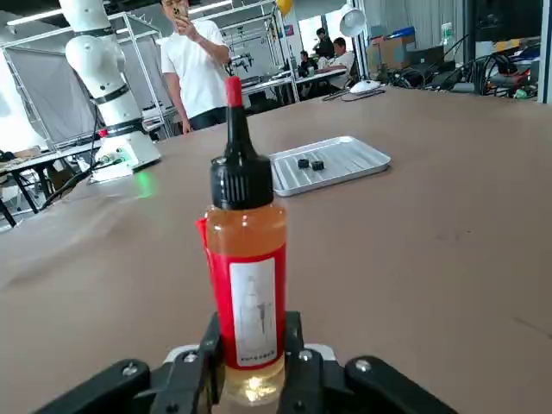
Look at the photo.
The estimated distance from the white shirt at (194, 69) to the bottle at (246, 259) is 241 centimetres.
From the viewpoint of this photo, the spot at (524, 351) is 20 centimetres away.
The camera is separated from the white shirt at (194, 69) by 225 centimetres.
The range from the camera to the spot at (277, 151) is 83 centimetres.
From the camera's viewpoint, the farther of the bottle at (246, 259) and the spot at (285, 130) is the spot at (285, 130).
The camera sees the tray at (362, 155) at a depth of 62 centimetres.
